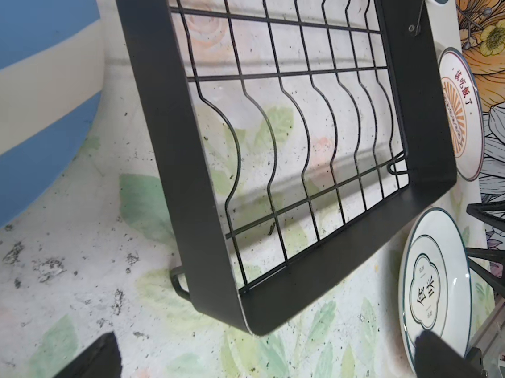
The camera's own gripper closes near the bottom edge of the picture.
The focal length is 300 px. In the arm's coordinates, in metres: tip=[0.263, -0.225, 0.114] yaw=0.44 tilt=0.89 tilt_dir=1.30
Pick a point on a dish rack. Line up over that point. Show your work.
Dish rack: at (275, 20)
Going straight down, the gripper lands at: (152, 299)
Gap right in the image ≈ 0.078 m
Gap up in the image ≈ 0.191 m
Image right, in the arm's axes = (cos(yaw), sin(yaw)) = (cos(0.44), sin(0.44)) = (0.905, 0.426)
Image up, in the arm's axes = (-sin(yaw), cos(yaw)) = (-0.426, 0.905)
Move = gap right × image right + gap up × image up = 0.078 × (0.905, 0.426) + 0.191 × (-0.426, 0.905) = (-0.011, 0.206) m
Goal = tip + move = (0.263, -0.225) + (-0.011, 0.206) = (0.252, -0.019) m
Distance to move = √((-0.011)² + 0.206²) = 0.206 m
Already lined up (within 0.02 m)? 0.206 ≥ 0.02, so no
